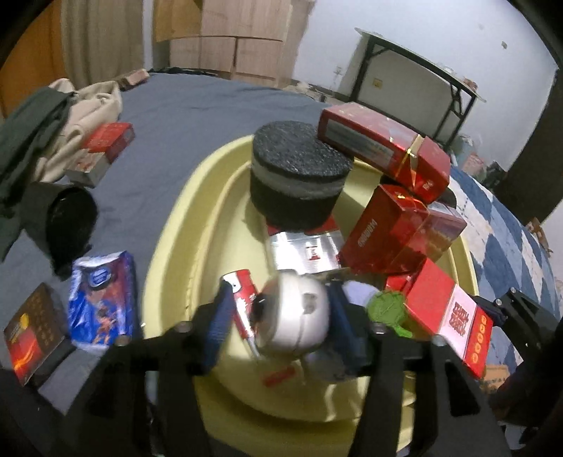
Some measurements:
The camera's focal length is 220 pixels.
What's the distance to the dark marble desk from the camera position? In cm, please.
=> I can't see the dark marble desk here.
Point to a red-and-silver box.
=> (104, 148)
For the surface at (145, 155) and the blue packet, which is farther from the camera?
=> The surface at (145, 155).
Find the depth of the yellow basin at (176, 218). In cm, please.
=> I'd say 12.7 cm.
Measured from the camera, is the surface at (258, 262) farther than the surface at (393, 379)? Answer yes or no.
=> yes
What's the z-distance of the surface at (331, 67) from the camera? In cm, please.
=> It's about 141.2 cm away.
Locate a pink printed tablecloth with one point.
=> There isn't a pink printed tablecloth in this view.
